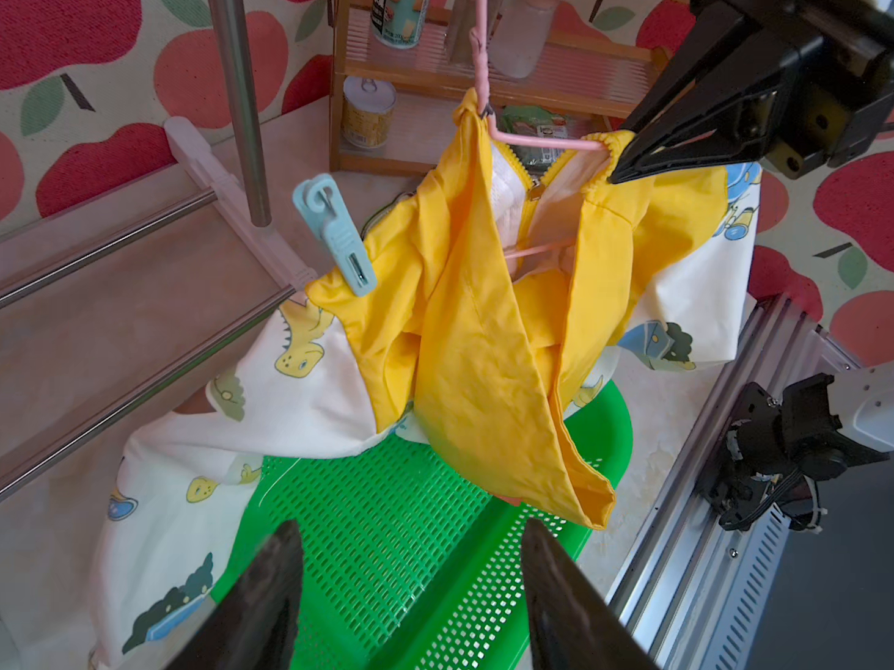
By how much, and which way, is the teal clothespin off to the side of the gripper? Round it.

Probably 3 centimeters left.

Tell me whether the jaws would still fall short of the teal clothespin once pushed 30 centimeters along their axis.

No.

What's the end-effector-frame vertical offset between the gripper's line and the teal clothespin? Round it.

Approximately 2 centimeters up.

